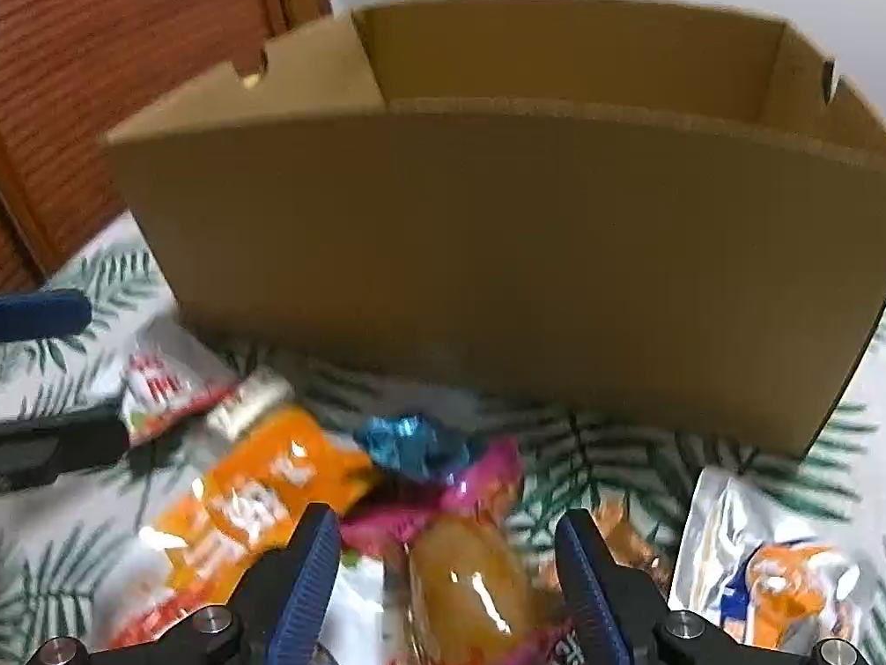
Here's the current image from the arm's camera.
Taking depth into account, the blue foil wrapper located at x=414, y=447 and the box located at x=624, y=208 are 4 inches apart.
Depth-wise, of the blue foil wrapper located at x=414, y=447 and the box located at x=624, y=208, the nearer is the box.
